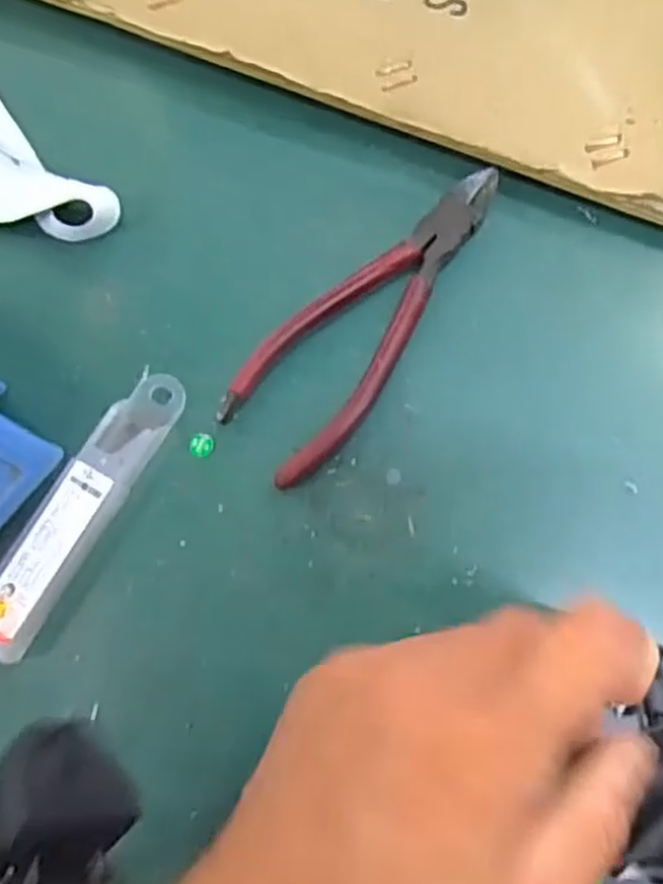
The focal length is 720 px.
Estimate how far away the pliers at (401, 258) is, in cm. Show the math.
Opposite edges: (223, 424), (478, 171)
Real size parallel to the image plane ≈ 14.9 cm
Size in pixels = sqrt((478 - 223)^2 + (424 - 171)^2) = 359 px
Distance from the camera = focal length * real size / size in pixels = 720 * 14.9 / 359 = 29.9 cm
